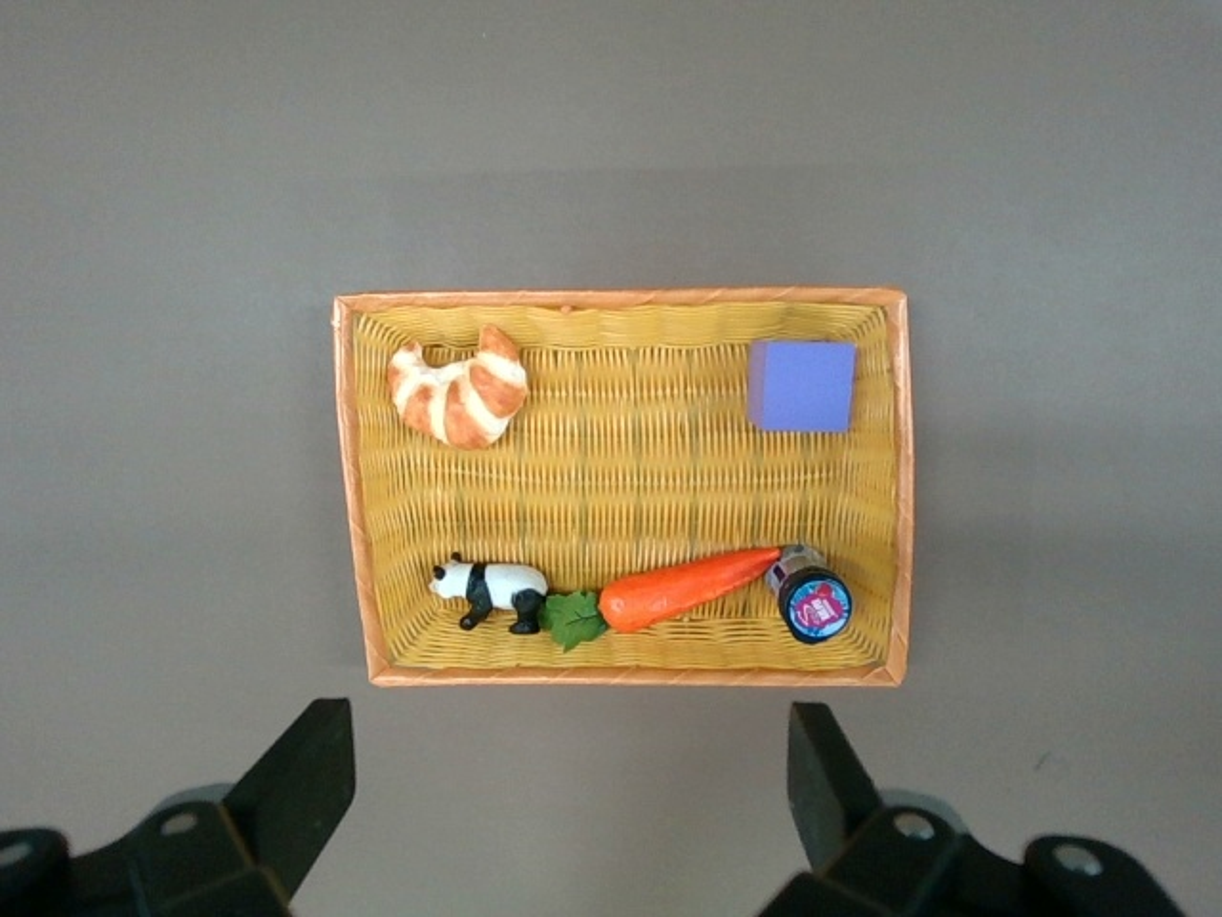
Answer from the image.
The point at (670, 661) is 5.0 centimeters above the table.
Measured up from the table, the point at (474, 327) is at 3.1 centimeters.
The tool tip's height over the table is 42.2 centimeters.
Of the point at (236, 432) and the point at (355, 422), the point at (236, 432) is lower.
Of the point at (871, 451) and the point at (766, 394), the point at (871, 451) is lower.
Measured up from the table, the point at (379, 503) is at 4.1 centimeters.
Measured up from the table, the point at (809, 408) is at 6.8 centimeters.
